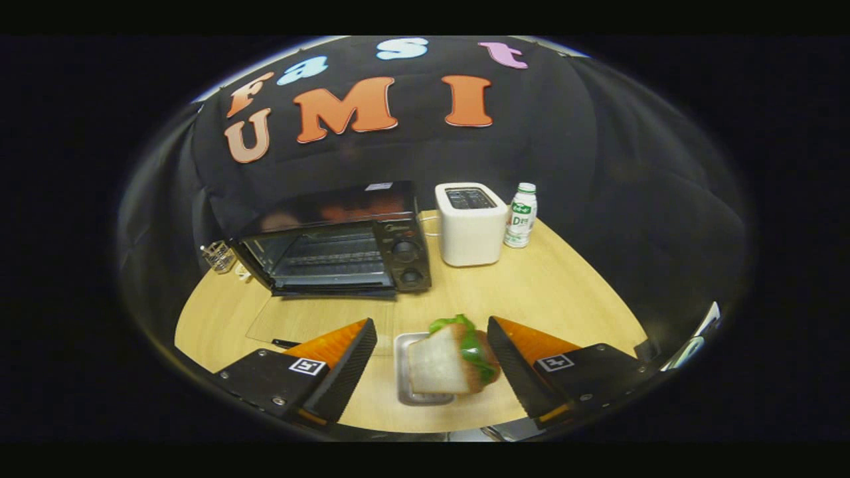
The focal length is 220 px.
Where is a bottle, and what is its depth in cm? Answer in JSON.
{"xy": [521, 216], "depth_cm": 44.3}
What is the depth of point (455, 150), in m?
0.684
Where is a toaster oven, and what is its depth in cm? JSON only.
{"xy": [339, 242], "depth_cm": 51.0}
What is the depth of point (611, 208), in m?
0.619
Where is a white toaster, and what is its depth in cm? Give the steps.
Location: (470, 224)
Edges: (440, 226), (507, 220)
Span in the image = sqrt((507 - 440)^2 + (226 - 220)^2) = 67 px
True span: about 12.3 cm
Distance from the camera = focal length * true span / span in the image = 220 * 12.3 / 67 = 40.4 cm
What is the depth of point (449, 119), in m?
0.603
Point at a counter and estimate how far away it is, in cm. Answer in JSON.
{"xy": [551, 285], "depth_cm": 38.1}
